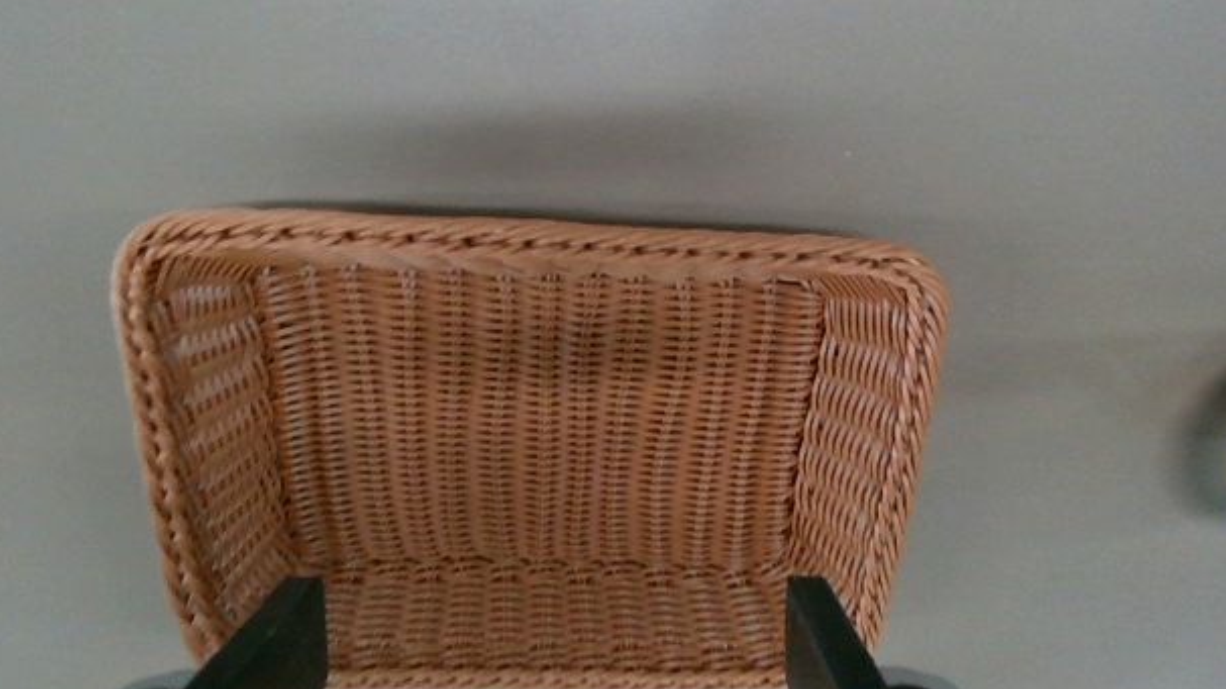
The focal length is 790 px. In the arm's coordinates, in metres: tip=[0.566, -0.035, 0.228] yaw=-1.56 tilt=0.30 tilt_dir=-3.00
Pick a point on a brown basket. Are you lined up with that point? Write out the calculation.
Brown basket: at (873, 411)
Spot straight below the gripper: (563, 250)
Error right in the picture ≈ 0.143 m
Error up in the picture ≈ -0.071 m
Picture right, in the arm's axes = (cos(yaw), sin(yaw)) = (cos(-1.56), sin(-1.56)) = (0.011, -1.000)
Picture up, in the arm's axes = (-sin(yaw), cos(yaw)) = (1.000, 0.011)
Move = error right * picture right + error up * picture up = 0.143 * (0.011, -1.000) + (-0.071) * (1.000, 0.011) = (-0.069, -0.144) m
Goal = tip + move = (0.566, -0.035) + (-0.069, -0.144) = (0.497, -0.179) m
Distance to move = sqrt((-0.069)^2 + (-0.144)^2) = 0.160 m
Lined up (within 0.02 m)? 0.160 >= 0.02, so no
